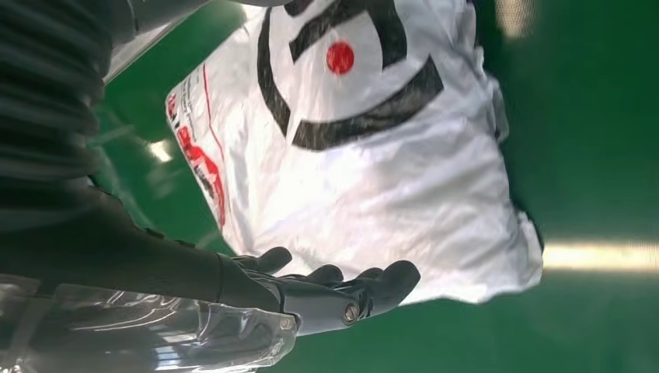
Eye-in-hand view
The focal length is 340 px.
1. The surface at 469,33 or the surface at 233,95, farther from camera?
surface at 233,95
2. Could you estimate how far the surface at 507,222 is from the camera, in meters?
0.249
3. Quick check: how far is the surface at 233,95 from the surface at 507,222, in meters?
0.318
